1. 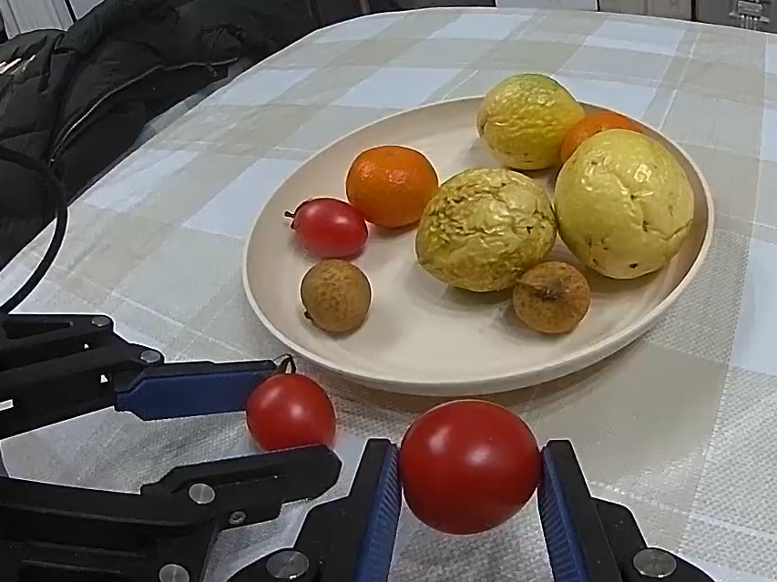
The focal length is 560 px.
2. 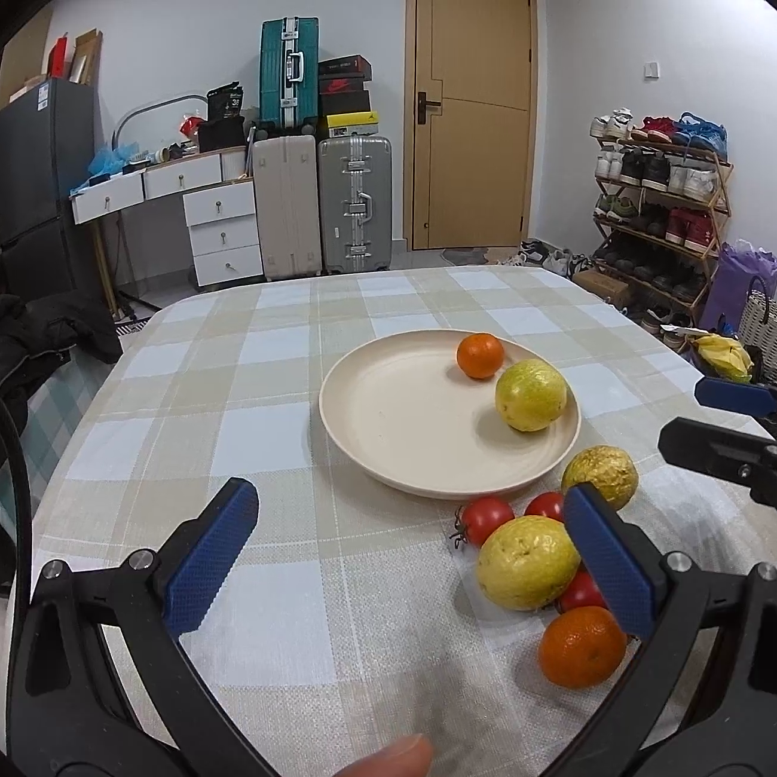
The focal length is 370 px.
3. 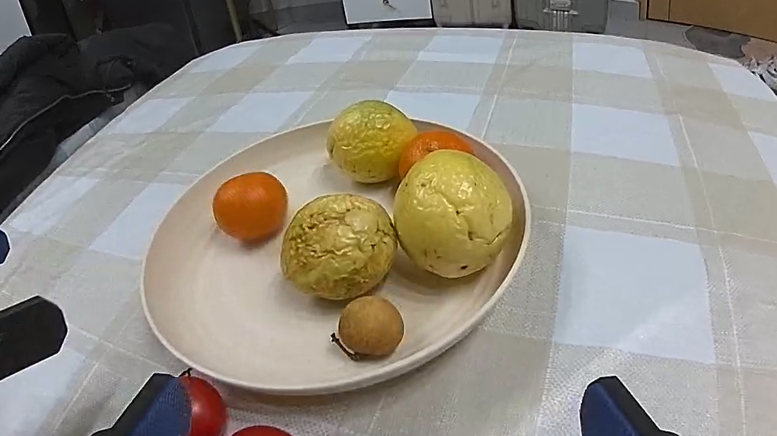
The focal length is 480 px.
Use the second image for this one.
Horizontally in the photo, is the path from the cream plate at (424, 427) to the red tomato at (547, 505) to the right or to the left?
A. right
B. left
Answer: A
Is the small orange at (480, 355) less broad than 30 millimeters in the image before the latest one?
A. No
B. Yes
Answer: A
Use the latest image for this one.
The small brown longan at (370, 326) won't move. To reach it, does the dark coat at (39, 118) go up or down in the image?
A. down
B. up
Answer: A
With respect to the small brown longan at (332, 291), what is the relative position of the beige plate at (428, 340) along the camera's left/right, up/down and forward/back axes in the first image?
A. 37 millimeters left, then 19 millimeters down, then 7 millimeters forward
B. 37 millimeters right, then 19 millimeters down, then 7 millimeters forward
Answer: B
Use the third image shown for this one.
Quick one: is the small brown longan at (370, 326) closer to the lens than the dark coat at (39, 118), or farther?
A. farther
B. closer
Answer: B
